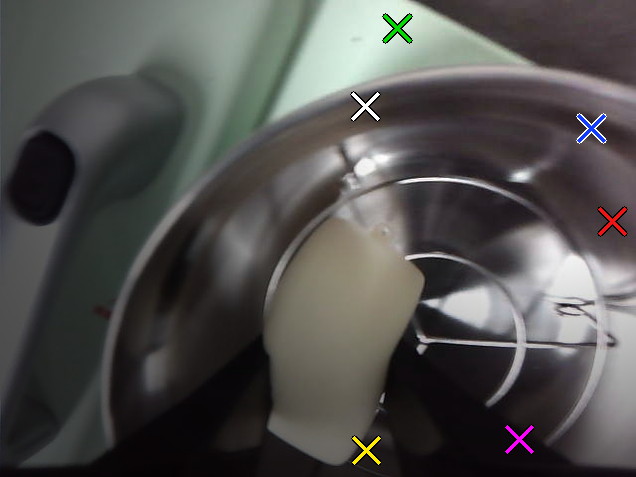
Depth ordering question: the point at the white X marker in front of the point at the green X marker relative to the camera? yes
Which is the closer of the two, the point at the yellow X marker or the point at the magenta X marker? point at the magenta X marker
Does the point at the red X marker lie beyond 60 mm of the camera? yes
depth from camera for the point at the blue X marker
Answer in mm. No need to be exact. 96
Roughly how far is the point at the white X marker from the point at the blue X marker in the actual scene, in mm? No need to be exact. 49
